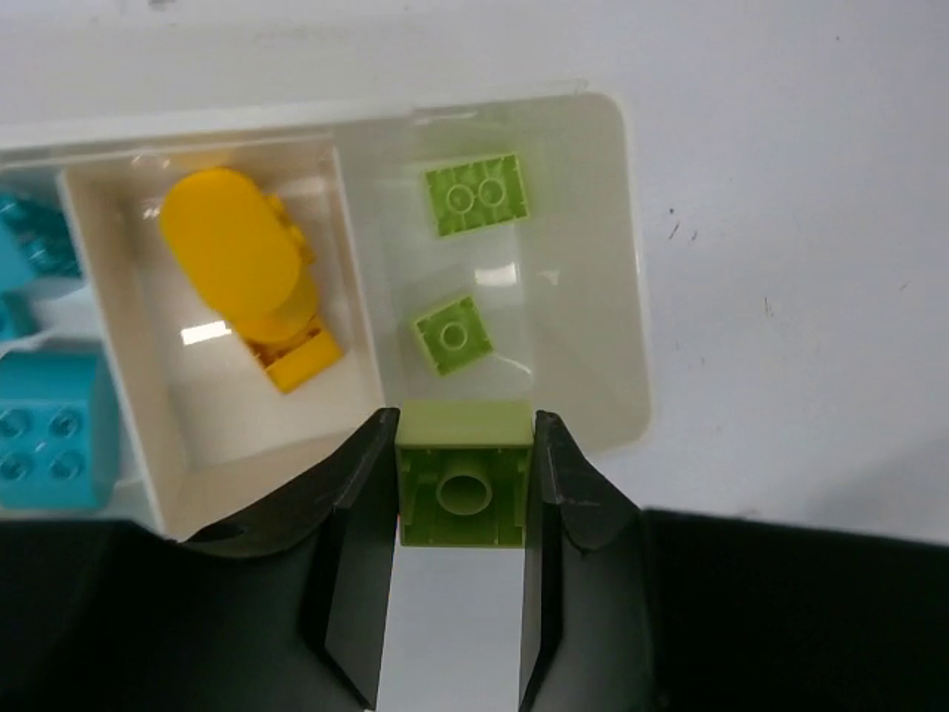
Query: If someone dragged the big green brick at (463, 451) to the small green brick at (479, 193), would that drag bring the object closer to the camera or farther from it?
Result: Farther.
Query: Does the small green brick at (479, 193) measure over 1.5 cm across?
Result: Yes.
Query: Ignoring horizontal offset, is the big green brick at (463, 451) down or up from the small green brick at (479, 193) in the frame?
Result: Down.
